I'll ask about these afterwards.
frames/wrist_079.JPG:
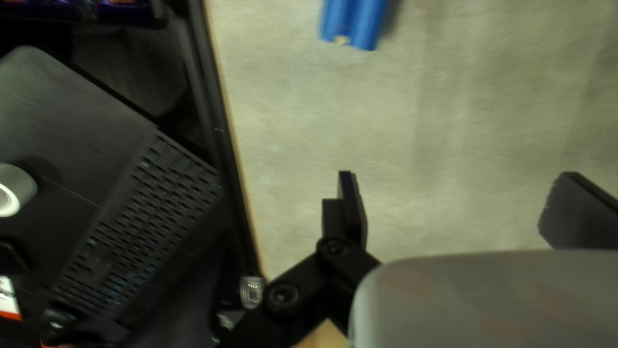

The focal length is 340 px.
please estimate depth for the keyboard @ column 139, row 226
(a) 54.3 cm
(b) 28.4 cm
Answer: a
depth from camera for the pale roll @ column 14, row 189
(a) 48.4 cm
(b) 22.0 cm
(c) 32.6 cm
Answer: a
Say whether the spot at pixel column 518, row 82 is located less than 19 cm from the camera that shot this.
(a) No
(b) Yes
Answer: a
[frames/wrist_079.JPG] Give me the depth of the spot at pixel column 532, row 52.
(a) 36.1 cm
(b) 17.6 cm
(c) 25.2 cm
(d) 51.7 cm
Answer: c
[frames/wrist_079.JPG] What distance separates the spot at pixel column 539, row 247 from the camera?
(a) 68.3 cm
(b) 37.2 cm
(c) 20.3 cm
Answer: b
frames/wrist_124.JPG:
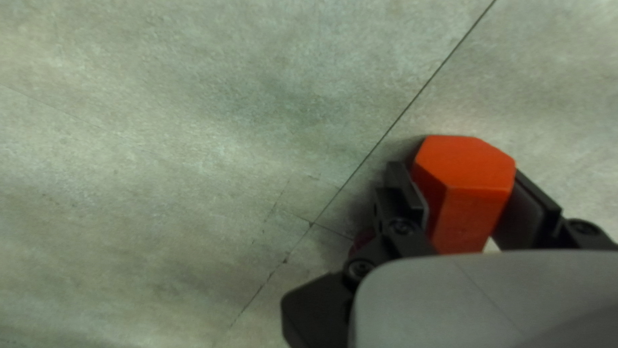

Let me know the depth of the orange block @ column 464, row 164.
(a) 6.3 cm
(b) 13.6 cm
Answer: b
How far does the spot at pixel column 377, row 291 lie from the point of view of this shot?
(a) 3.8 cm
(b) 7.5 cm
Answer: b
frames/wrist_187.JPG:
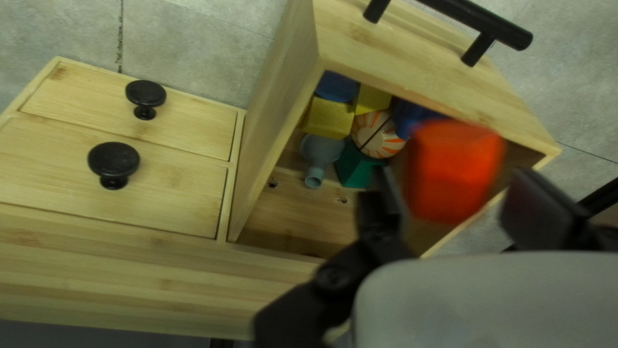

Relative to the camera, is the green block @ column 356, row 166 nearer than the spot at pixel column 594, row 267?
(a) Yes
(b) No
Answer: b
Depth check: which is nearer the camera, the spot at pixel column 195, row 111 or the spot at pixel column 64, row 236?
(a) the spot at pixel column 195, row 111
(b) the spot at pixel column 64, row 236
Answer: b
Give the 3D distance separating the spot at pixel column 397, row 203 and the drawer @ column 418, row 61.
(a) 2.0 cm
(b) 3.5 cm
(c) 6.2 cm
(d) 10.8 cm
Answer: d
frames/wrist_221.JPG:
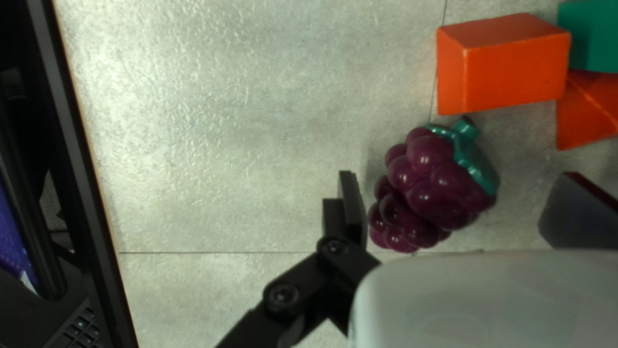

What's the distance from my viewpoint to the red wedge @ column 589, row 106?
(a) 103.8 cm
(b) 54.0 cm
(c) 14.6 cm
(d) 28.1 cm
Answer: c
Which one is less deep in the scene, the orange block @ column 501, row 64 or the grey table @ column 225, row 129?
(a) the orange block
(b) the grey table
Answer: a
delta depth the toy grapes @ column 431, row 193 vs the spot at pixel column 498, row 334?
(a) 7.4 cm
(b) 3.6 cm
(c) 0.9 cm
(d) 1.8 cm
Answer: a
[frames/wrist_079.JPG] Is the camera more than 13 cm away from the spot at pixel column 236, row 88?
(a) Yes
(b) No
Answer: a
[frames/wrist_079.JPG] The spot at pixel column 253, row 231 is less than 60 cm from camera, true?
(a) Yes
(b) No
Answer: a
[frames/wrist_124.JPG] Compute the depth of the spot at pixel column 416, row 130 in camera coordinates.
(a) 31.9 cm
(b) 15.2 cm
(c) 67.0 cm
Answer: b
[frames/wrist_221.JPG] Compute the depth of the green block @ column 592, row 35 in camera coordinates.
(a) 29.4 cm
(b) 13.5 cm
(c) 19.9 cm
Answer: b
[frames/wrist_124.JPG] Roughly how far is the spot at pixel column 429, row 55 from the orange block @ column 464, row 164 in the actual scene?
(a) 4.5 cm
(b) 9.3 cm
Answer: a
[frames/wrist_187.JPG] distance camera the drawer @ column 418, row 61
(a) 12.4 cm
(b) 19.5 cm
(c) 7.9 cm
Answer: b
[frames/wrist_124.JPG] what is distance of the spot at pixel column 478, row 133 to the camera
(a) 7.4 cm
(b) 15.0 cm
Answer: b
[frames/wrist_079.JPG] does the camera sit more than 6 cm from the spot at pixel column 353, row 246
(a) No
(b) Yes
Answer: b
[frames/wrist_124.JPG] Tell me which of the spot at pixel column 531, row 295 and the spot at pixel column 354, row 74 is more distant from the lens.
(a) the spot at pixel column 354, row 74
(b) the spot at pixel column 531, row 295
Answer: a
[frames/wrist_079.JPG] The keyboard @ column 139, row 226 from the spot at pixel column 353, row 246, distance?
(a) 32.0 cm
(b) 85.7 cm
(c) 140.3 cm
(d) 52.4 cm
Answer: d
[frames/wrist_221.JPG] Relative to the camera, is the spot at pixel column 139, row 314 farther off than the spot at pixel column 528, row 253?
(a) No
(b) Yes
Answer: b
